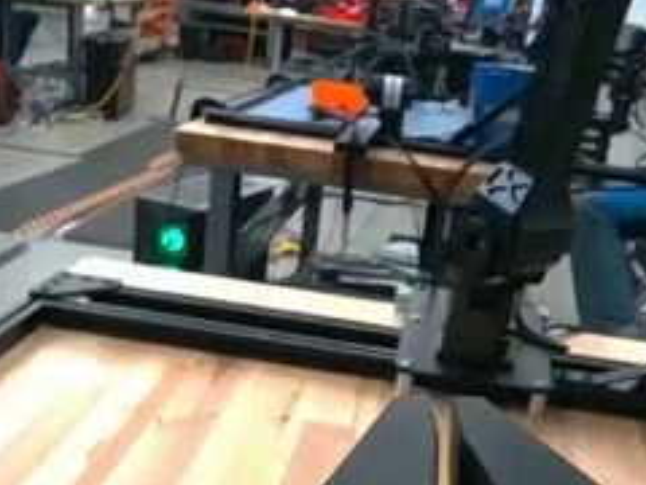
Checking: how far is the surface at 391,76 from the surface at 259,160 in centimetres?
Answer: 36.1 cm
How far from the camera would you say the surface at 391,76 is in centimetres?
Answer: 151.1 cm
What's the range from the camera to the surface at 539,246 in centimetres?
Answer: 67.2 cm
